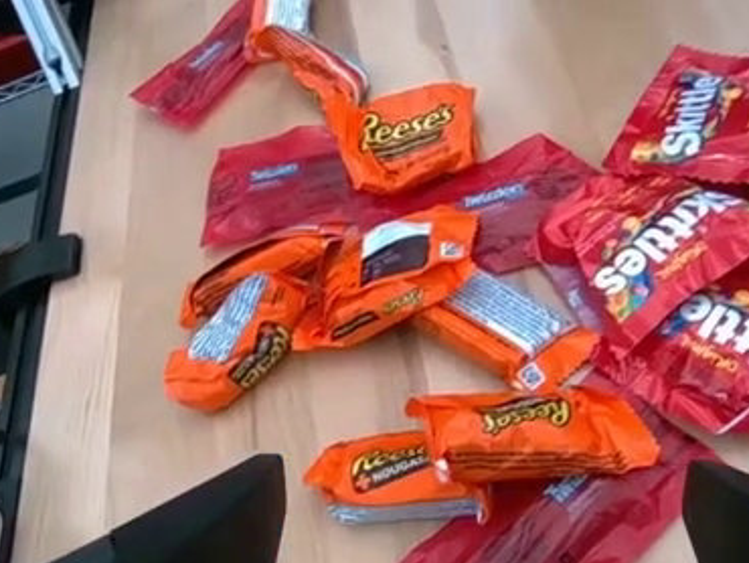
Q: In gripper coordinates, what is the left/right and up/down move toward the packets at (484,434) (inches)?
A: Right 0.3 inches, down 1.3 inches.
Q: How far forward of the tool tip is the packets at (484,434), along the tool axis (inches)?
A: Roughly 3.2 inches.
